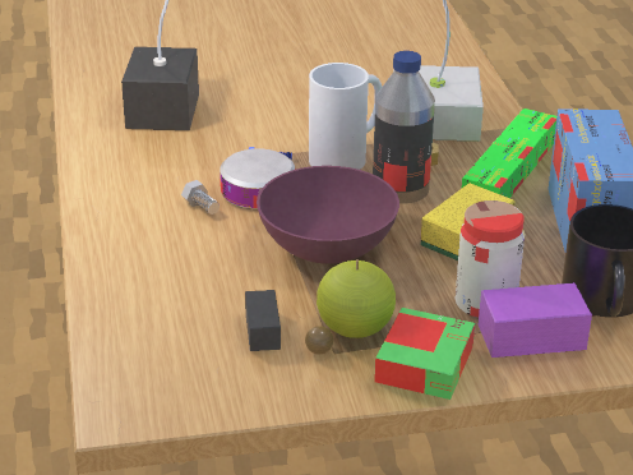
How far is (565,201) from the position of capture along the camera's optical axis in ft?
4.730

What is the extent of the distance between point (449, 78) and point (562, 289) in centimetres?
44.6

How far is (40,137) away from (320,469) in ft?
3.896

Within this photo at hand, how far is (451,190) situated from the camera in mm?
1549

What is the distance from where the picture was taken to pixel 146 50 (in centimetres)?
169.6

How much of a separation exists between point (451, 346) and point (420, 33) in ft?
2.475

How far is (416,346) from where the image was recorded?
1258 mm

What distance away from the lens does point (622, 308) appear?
4.411ft

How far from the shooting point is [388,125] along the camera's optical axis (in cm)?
147.7

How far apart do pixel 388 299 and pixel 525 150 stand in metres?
0.359

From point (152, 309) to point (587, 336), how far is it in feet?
1.407

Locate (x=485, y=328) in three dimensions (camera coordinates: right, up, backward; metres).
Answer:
(0.163, -0.088, -1.306)

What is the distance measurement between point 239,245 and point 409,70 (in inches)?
10.31

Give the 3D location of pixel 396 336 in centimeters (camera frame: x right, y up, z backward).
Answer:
(7.5, -9.3, -127.0)

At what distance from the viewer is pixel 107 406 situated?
1.228 meters

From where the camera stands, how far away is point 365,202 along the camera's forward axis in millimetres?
1475

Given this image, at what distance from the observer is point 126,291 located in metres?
1.379

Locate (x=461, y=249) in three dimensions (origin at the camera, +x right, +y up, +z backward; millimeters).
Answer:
(141, -12, -1319)
